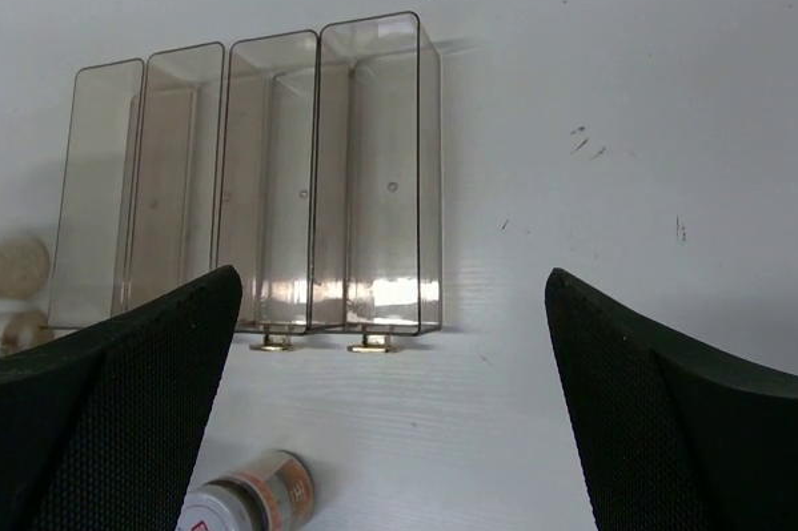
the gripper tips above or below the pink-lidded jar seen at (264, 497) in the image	above
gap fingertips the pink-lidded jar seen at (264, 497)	0.275 m
